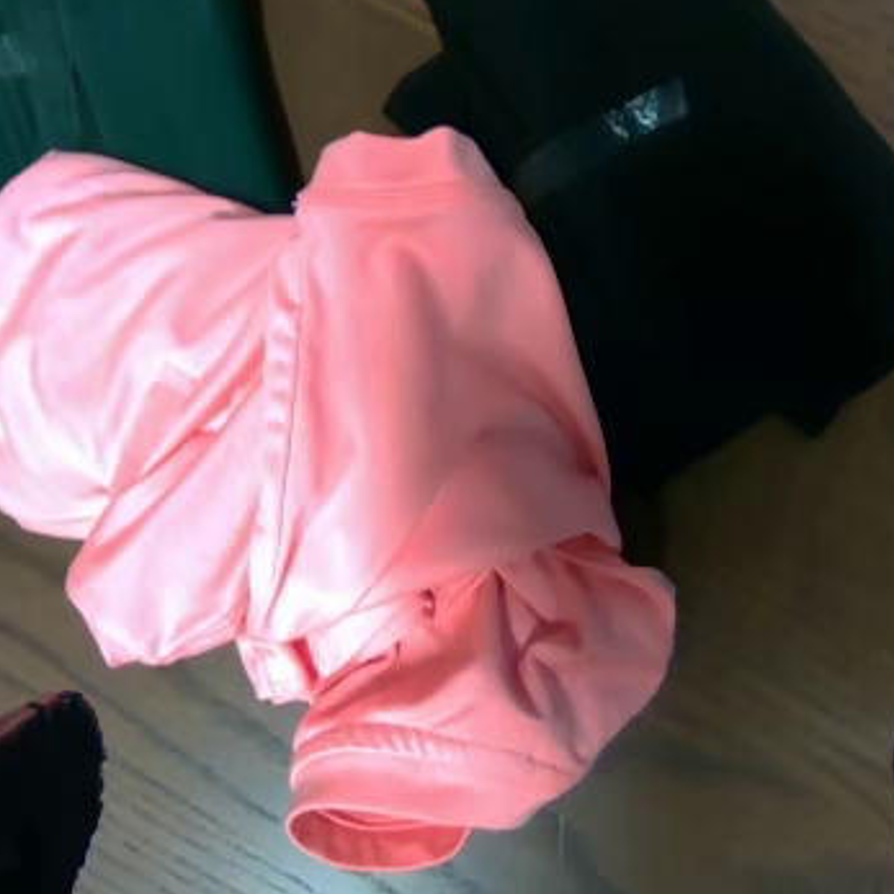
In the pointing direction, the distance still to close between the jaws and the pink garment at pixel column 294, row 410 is 13.3 centimetres.
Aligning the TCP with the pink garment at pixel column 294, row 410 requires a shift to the left.
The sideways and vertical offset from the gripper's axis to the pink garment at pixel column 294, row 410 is 4.9 centimetres to the left and 2.1 centimetres down.
